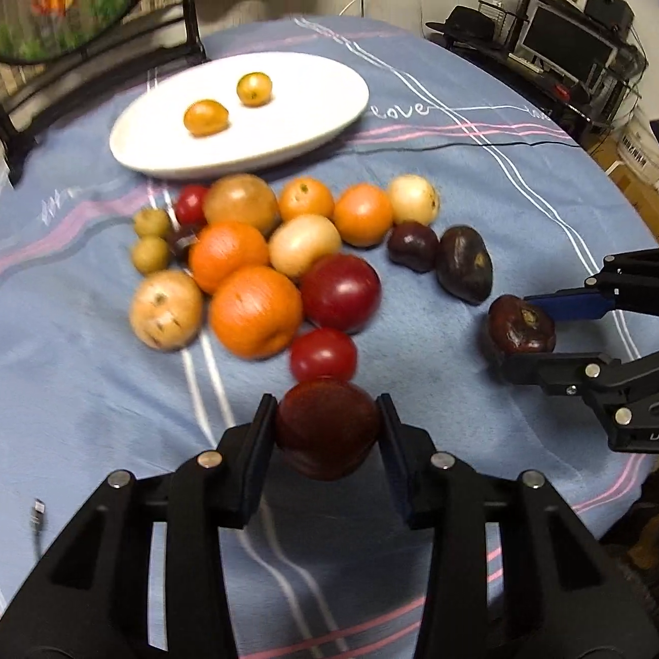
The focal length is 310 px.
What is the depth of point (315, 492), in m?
0.14
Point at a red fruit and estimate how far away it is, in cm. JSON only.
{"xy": [340, 291], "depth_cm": 14.8}
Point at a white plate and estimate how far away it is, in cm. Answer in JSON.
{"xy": [318, 95], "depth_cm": 26.7}
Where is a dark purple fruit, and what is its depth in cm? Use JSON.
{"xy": [413, 243], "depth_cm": 17.6}
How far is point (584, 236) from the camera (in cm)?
21.0
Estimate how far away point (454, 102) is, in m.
0.28
